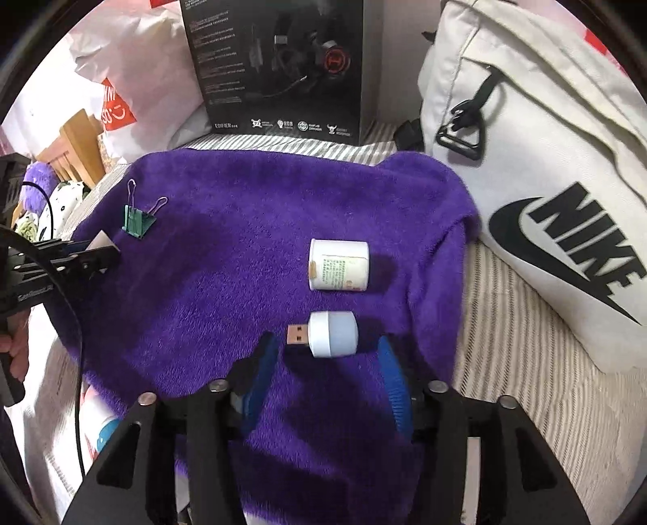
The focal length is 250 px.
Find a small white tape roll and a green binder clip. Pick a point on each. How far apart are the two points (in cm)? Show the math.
Small white tape roll: pixel (338, 265), depth ≈ 12.9 cm
Green binder clip: pixel (138, 221), depth ≈ 17.7 cm
Difference across the image ≈ 18.7 cm
Depth difference = 17.7 − 12.9 = 4.8 cm
Straight-line distance = √(difference across the image² + depth difference²) = √(18.7² + 4.8²) = 19.3 cm
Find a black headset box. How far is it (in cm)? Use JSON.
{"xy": [293, 68], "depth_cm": 18.3}
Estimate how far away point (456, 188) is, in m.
0.138
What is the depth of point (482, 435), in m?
0.061
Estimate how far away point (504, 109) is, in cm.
9.4
